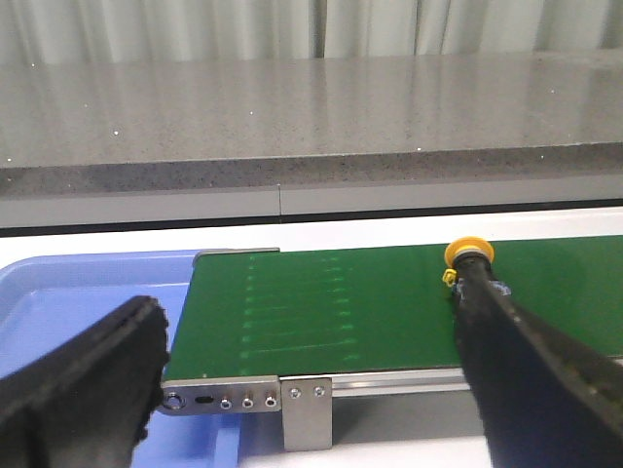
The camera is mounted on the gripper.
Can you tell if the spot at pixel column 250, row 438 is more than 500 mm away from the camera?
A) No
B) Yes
A
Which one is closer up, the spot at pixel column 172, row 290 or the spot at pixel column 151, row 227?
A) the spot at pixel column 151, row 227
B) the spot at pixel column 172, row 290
B
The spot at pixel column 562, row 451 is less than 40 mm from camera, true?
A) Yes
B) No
B
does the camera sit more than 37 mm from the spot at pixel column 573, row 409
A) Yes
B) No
A
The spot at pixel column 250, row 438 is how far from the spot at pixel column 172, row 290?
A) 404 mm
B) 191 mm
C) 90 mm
B
